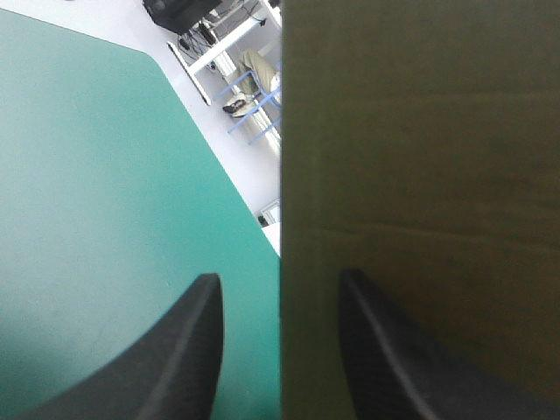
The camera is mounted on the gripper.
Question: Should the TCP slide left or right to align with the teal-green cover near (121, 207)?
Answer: Left

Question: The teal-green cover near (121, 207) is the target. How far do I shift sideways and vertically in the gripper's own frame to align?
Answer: Left: 171 millimetres, down: 119 millimetres

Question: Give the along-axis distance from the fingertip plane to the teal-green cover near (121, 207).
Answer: ~344 millimetres

